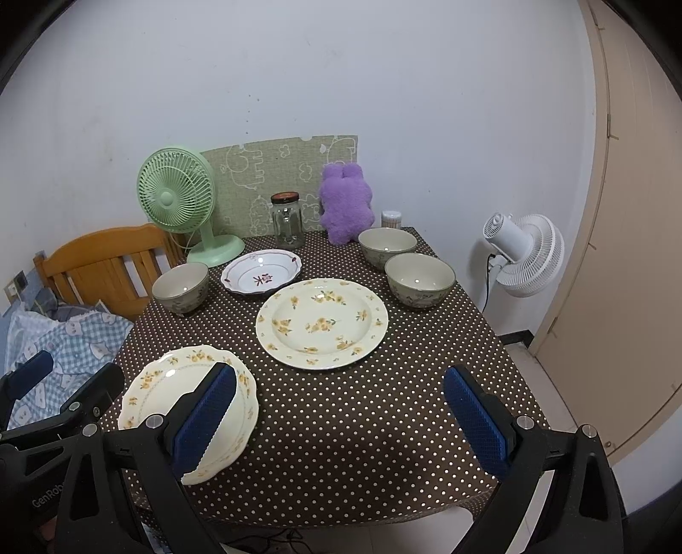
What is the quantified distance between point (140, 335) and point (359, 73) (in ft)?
2.668

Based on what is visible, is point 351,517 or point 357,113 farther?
point 357,113

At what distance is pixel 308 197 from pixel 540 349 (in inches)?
55.06

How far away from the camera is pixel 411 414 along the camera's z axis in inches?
11.73

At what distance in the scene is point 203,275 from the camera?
1.546 ft

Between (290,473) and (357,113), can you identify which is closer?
(290,473)

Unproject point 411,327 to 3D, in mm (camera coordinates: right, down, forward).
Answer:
(121, 60, 426)

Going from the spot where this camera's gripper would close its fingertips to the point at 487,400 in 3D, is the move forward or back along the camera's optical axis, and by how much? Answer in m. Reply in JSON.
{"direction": "back", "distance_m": 0.051}

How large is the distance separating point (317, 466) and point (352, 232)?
54.8 cm

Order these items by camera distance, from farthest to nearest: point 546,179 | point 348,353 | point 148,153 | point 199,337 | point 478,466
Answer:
point 546,179
point 148,153
point 199,337
point 348,353
point 478,466

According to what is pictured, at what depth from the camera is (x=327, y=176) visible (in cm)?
66.0

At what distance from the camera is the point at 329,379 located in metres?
0.350

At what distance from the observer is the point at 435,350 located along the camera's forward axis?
0.382m

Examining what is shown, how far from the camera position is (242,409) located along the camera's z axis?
289mm

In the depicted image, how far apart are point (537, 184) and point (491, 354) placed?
811 millimetres

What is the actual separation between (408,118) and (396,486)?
2.648 feet

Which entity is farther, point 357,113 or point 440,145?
point 440,145

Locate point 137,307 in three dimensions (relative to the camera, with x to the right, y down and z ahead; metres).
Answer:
(-0.808, 0.065, 0.831)

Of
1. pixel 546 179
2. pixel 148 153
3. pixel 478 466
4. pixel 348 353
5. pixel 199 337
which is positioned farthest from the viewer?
pixel 546 179

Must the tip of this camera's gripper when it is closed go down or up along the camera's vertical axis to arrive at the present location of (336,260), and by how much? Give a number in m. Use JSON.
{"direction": "up", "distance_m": 0.110}

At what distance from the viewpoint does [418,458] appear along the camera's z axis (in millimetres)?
248

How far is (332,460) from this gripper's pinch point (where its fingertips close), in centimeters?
19.8

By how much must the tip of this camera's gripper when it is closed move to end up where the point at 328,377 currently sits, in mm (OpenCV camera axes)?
(-15, 83, 223)

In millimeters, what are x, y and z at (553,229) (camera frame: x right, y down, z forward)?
(644, -188, 575)

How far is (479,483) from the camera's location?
0.207 m

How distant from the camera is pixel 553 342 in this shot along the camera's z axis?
101.6 cm

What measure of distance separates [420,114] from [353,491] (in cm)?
83.8
